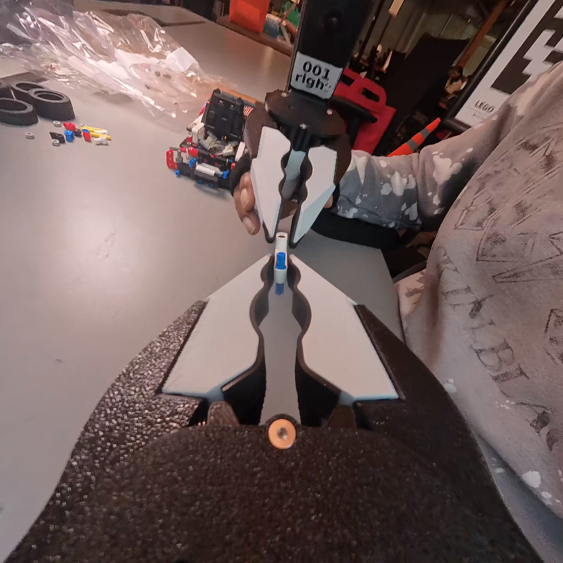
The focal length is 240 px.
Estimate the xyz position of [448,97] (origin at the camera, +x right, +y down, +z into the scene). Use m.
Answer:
(2.198, -2.421, 3.103)

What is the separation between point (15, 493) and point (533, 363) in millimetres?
337

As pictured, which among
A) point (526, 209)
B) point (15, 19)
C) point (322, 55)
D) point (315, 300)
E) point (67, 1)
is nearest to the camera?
point (315, 300)

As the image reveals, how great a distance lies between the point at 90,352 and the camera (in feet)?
0.55

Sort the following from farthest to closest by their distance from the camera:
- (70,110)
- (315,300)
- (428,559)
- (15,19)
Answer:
(15,19)
(70,110)
(315,300)
(428,559)

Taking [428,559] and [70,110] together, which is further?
[70,110]

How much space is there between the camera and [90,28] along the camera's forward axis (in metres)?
0.42

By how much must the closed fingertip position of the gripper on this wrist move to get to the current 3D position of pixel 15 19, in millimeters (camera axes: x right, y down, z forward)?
(-423, -402, 223)

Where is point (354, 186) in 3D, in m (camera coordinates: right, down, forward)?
(0.104, -0.136, 0.337)

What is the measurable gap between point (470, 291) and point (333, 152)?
0.622 feet

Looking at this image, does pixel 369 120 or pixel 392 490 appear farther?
pixel 369 120

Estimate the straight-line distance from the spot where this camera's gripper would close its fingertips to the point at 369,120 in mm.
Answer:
1118

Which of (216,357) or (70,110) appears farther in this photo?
(70,110)

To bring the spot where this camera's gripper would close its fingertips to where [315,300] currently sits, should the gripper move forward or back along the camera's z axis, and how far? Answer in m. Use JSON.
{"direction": "back", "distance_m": 0.055}

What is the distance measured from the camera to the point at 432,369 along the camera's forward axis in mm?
225

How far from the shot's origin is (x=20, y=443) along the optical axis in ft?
0.43

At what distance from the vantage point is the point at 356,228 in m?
0.36

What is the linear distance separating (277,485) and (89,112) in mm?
534

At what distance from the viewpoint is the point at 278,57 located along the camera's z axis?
1.16 metres

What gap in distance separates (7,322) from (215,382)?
0.20 meters

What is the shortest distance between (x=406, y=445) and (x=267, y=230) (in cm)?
13.4

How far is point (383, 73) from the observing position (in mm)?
3953

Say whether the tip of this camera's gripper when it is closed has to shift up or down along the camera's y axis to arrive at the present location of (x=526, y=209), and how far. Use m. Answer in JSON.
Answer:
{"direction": "up", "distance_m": 0.051}

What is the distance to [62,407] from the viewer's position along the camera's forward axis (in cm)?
14.6

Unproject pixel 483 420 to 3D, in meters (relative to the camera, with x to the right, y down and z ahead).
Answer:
(0.166, 0.114, 0.194)

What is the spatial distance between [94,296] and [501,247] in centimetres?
36.2

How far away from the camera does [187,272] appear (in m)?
0.24
